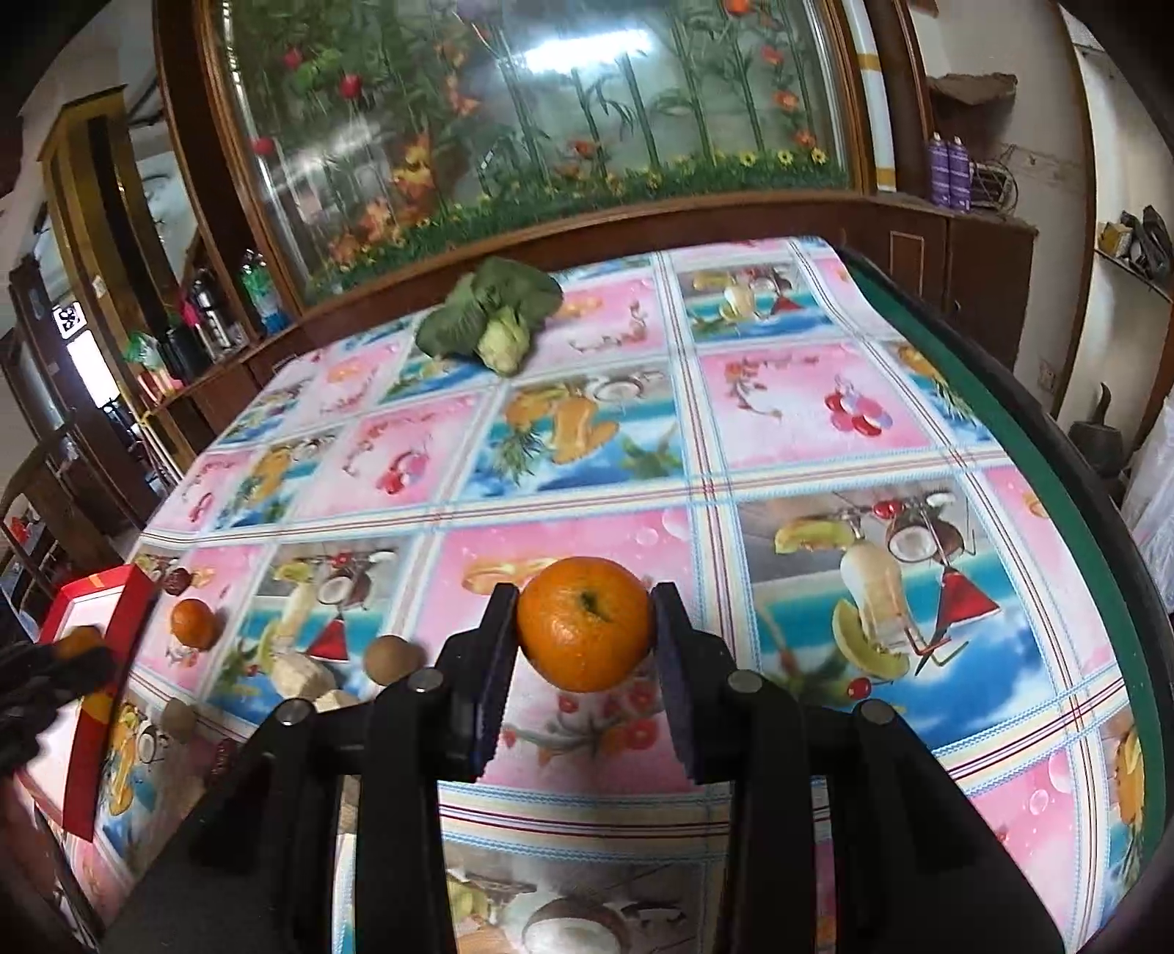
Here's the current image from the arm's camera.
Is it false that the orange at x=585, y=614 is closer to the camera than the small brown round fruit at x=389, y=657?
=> no
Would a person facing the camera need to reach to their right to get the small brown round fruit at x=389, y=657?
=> yes
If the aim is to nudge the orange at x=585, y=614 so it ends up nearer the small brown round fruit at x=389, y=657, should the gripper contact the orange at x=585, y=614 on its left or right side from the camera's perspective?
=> right
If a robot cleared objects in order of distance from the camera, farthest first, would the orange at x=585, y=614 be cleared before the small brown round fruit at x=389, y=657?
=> no
